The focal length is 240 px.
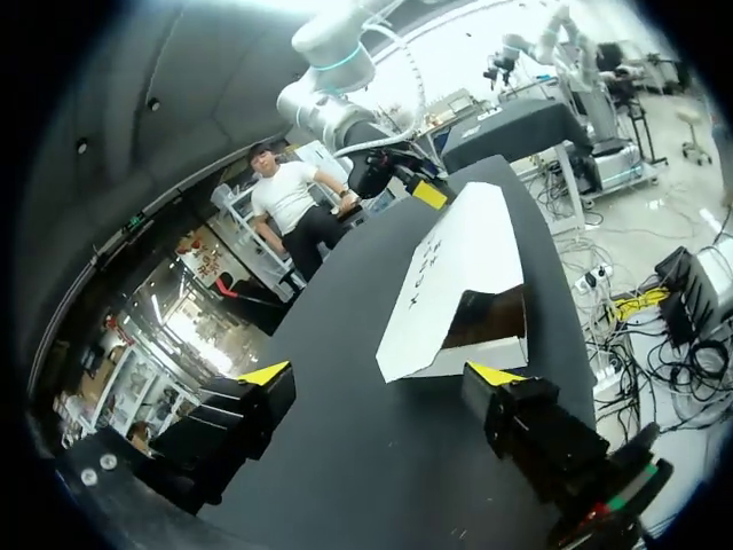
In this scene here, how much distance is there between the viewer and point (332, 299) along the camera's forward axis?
0.57m

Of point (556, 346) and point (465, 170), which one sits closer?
point (556, 346)

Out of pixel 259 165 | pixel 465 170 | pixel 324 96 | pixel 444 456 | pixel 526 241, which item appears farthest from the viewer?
pixel 259 165

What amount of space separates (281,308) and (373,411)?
1.78 m

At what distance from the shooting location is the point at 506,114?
96.2 cm

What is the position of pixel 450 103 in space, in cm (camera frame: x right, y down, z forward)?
(126.2, -309.3, 317.2)

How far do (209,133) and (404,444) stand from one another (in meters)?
4.06

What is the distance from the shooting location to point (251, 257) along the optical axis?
307.4cm

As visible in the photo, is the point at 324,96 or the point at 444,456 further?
the point at 324,96

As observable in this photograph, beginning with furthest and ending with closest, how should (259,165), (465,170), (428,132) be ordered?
(428,132) > (259,165) > (465,170)

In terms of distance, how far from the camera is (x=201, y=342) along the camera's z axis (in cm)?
254.3

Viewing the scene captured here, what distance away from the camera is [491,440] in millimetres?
72

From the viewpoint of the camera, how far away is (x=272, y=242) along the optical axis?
1.76 metres

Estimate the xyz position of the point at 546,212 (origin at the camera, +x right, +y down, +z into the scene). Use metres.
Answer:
(1.204, -0.503, 1.355)

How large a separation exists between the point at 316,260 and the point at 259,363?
4.025 feet

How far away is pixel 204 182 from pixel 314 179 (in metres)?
2.53

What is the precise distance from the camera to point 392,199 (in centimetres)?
378.8

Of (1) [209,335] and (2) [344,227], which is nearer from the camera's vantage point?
(2) [344,227]

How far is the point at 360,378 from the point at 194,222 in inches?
136.42

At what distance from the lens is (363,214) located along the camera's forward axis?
1.52 metres

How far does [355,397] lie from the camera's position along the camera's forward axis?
0.28 meters

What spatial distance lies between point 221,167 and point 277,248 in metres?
2.53

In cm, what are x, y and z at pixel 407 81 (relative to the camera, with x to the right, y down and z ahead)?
(53.9, -363.8, 321.2)
